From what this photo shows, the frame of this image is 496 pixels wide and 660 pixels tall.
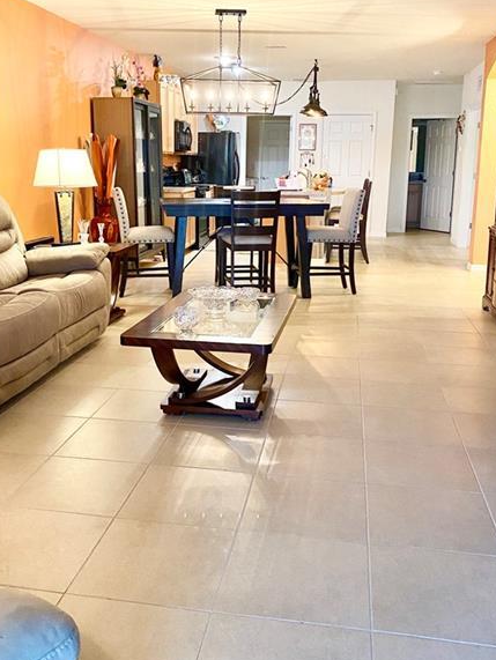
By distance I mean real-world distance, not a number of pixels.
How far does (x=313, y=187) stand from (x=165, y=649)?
6.56m

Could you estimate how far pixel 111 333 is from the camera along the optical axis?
15.1 feet

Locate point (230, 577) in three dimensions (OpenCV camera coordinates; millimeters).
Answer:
(-54, 750, 1931)

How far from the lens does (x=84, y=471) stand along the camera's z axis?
2.56m

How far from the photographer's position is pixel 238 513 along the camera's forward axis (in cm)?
228

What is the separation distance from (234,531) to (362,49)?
20.9 feet

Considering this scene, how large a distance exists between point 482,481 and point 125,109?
5.23 m

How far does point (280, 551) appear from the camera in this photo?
2.06 m

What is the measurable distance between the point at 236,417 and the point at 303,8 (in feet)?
12.2

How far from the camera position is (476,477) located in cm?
257

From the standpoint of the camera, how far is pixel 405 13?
5256mm

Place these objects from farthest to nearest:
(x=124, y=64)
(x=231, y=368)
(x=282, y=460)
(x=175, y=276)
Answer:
(x=124, y=64), (x=175, y=276), (x=231, y=368), (x=282, y=460)

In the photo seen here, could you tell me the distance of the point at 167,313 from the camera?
10.7 feet

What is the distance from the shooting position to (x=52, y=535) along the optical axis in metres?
2.12

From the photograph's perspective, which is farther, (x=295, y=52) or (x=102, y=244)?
(x=295, y=52)

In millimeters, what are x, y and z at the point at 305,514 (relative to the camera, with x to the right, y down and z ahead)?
(206, 663, 2281)

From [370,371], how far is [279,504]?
1645mm

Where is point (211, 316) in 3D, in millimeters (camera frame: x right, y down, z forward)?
(-190, -72, 3199)

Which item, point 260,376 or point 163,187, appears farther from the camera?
point 163,187

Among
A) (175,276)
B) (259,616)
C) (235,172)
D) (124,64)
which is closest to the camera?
(259,616)

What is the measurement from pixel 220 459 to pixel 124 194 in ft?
14.6

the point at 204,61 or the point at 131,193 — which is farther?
the point at 204,61

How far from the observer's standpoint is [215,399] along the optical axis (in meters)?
3.24
